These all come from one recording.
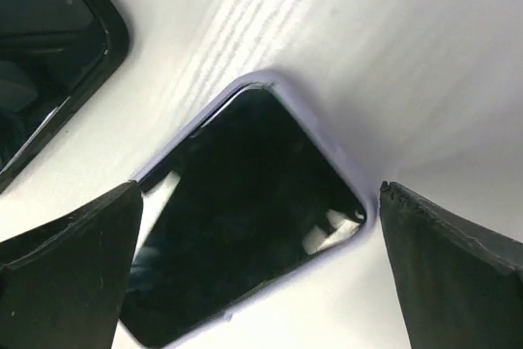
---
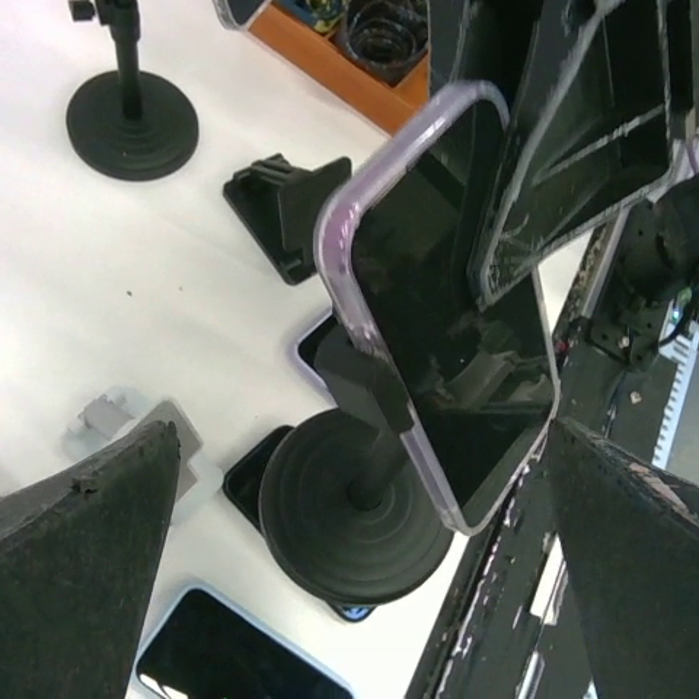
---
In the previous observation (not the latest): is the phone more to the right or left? Left.
